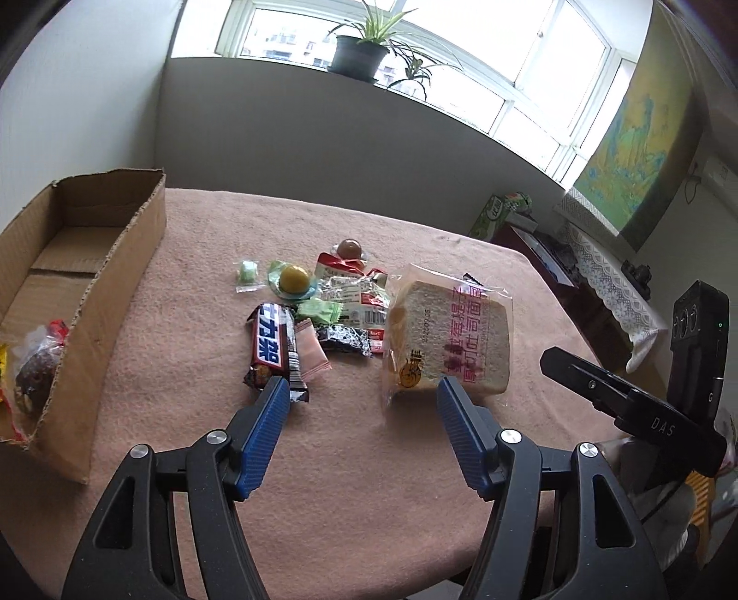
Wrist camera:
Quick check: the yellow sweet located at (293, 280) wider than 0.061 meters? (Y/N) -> N
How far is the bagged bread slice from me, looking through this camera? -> Roughly 0.193 meters.
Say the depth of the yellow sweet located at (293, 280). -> That's 0.232 meters.
